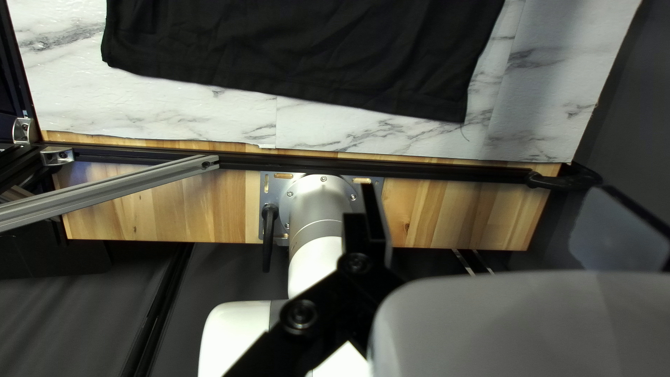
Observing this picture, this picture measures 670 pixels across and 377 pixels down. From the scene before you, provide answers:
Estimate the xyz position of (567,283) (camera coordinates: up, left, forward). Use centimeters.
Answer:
(-2.0, -5.1, 7.8)

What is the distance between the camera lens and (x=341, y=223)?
430 millimetres

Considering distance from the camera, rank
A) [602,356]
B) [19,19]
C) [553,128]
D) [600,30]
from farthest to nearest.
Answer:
[553,128] > [600,30] > [19,19] > [602,356]

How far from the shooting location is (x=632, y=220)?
0.399ft

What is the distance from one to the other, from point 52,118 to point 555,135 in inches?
27.72

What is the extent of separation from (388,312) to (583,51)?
1.913 ft

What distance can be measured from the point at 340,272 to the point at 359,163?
0.447 metres

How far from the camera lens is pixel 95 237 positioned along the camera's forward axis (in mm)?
573

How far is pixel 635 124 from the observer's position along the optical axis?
528 mm

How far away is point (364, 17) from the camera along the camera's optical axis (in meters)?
0.453

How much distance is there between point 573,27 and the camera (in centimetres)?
48.4

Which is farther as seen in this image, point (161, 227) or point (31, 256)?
point (31, 256)

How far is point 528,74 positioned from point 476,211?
0.223 metres

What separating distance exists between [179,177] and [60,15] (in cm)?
22.6

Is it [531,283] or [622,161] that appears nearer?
[531,283]

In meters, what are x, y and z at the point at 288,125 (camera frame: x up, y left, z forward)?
(0.090, 0.049, 0.511)

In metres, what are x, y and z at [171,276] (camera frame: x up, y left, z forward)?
(-0.230, 0.411, 0.990)

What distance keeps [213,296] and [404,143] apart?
67.3 centimetres

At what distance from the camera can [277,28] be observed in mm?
451

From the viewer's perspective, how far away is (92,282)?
3.072 ft

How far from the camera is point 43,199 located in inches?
14.55

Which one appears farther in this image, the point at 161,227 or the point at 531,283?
the point at 161,227

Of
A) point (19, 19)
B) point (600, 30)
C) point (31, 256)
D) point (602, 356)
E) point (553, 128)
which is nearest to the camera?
point (602, 356)
